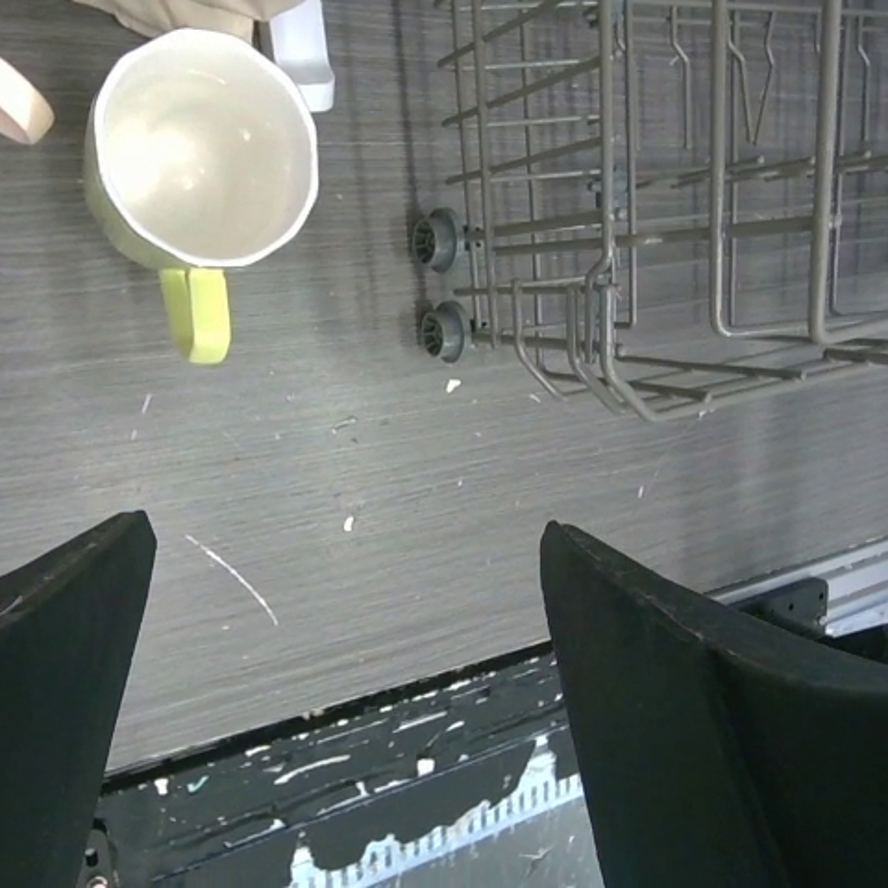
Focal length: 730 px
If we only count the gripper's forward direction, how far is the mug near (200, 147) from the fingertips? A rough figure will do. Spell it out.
twenty-four centimetres

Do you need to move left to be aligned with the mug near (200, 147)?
yes

